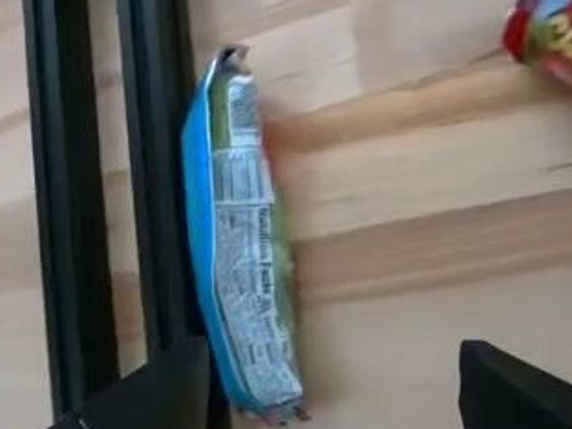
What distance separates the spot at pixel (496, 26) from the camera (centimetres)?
about 18.6 cm
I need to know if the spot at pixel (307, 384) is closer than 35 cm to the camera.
yes
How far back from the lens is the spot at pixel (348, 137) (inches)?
about 8.1 in
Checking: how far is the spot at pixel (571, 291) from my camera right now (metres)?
about 0.167 m
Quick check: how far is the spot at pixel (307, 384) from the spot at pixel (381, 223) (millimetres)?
about 61 mm
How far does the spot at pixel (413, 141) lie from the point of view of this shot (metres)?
about 0.194 m
